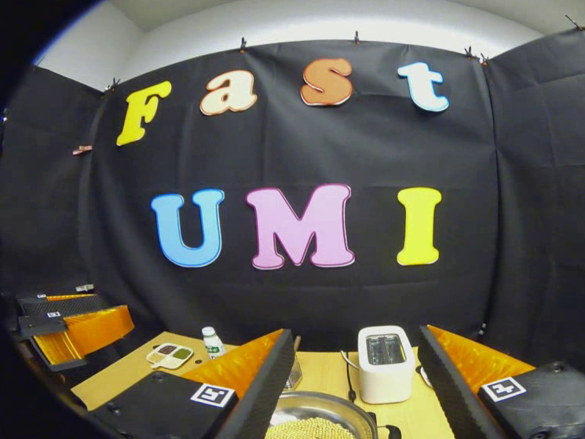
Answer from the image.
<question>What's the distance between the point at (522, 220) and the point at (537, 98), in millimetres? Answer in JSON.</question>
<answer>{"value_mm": 590}</answer>
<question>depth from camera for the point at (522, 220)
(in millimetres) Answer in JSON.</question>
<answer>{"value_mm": 641}</answer>
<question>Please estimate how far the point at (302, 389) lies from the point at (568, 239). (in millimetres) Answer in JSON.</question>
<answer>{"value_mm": 984}</answer>
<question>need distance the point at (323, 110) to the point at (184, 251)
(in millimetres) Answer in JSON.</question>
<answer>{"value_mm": 811}</answer>
